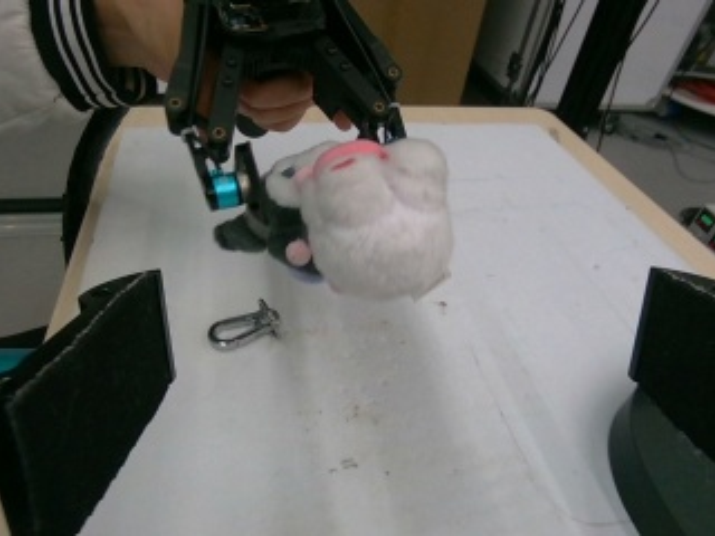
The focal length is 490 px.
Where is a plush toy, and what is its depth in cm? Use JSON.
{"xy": [367, 219], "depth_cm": 14.8}
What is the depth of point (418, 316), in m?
0.35
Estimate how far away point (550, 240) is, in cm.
44.0
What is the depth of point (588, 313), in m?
0.37
